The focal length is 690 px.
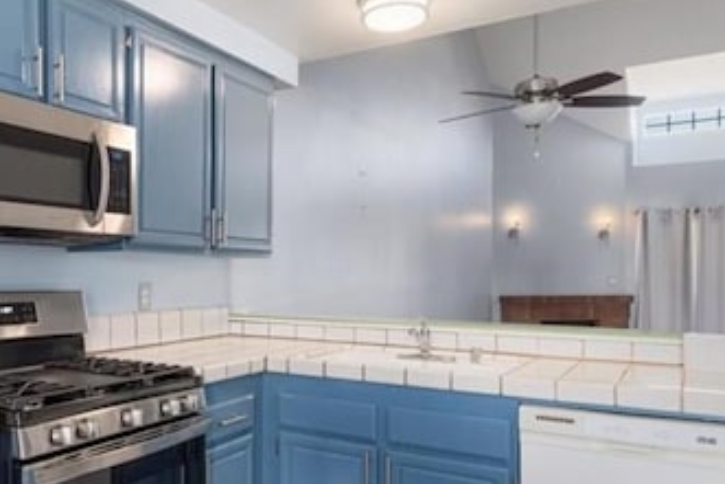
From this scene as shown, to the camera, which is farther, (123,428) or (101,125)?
(101,125)

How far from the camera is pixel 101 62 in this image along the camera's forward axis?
88.2 inches

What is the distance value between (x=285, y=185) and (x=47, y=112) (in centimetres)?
214

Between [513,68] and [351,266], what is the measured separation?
5.15 metres

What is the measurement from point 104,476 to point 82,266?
3.33ft

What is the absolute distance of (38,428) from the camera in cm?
150

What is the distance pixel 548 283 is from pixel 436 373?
26.7ft

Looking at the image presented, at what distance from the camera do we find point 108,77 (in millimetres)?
2264

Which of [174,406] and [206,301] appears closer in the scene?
[174,406]

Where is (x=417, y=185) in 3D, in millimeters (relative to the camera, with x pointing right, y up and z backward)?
(472, 521, -6837)

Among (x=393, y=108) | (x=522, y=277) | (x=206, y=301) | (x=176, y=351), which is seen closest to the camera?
(x=176, y=351)

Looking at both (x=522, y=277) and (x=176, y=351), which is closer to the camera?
(x=176, y=351)

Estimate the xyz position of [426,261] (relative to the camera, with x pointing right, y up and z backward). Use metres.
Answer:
(0.59, -0.22, -7.13)

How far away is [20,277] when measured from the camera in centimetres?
223

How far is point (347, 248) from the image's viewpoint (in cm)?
497

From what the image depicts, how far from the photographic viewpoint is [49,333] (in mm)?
2243

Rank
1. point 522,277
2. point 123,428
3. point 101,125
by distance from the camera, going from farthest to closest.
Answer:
point 522,277 → point 101,125 → point 123,428

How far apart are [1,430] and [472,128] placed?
26.9 ft

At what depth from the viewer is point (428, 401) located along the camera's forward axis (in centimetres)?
230

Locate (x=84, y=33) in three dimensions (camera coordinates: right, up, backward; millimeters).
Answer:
(-909, 680, -2174)

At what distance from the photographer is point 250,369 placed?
2.47 meters

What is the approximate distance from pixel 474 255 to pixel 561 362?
6.60 metres

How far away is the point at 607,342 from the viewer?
8.76ft
